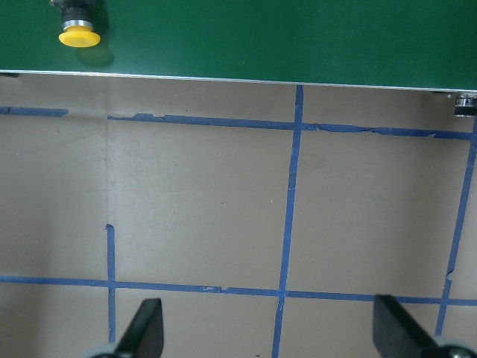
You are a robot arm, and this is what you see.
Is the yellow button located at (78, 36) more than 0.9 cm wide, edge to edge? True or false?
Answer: True.
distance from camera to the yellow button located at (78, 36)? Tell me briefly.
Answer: The yellow button located at (78, 36) has a depth from the camera of 34.4 cm.
